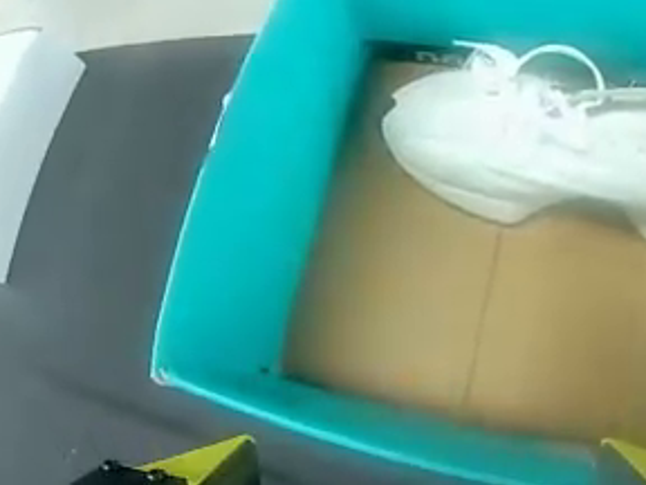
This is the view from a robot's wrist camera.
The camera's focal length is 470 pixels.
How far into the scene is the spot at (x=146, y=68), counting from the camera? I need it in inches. 19.7
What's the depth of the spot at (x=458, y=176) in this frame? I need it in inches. 11.7
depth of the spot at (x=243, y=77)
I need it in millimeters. 239
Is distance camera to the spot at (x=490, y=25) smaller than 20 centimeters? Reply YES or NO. NO.
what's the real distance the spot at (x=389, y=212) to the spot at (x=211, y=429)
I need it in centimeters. 22.7
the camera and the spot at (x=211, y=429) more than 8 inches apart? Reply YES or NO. YES.
